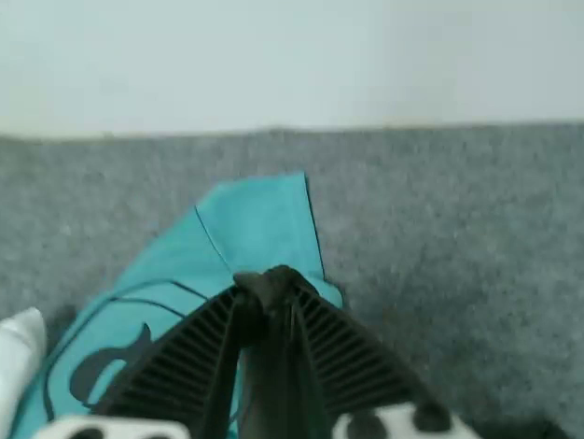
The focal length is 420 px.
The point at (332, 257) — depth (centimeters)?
29.4 centimeters or so.

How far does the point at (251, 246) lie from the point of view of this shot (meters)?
Maybe 0.298 meters.

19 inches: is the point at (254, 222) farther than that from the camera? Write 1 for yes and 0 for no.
0

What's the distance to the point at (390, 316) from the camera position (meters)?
About 0.274 meters from the camera.

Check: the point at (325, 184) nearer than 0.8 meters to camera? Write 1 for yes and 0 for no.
1

